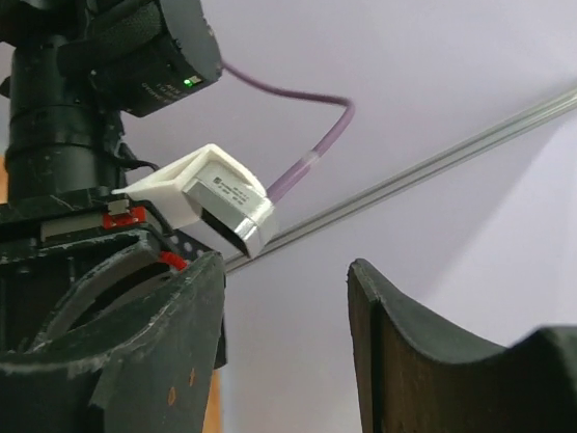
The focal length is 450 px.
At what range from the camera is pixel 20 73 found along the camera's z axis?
242 mm

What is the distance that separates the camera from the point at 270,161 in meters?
0.910

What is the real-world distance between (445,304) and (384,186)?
0.995 ft

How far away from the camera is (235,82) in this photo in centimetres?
76.5

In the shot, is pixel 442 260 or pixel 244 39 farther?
pixel 442 260

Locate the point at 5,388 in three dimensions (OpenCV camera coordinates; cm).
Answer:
(-2.9, 1.8, 4.7)

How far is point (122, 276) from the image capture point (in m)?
0.210

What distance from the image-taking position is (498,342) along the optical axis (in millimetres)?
738

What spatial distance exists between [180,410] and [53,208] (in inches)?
5.54

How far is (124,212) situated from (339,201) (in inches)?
33.61

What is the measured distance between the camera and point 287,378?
0.905 meters

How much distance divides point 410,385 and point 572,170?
93.3 cm

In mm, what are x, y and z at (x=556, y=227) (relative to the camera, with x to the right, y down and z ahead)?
(483, 21, 782)

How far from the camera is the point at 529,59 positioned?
80.3 cm

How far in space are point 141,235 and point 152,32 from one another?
96 mm

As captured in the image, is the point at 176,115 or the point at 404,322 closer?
the point at 404,322

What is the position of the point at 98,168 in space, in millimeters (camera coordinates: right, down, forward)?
(-99, -25, 235)

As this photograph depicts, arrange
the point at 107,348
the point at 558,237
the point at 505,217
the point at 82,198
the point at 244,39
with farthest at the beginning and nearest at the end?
the point at 505,217, the point at 558,237, the point at 244,39, the point at 82,198, the point at 107,348

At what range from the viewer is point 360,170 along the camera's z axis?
0.966 m

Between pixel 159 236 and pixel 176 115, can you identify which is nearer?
pixel 159 236

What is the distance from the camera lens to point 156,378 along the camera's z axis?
0.083 meters

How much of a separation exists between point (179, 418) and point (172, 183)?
0.127m

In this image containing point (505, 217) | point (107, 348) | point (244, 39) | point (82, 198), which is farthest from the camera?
point (505, 217)
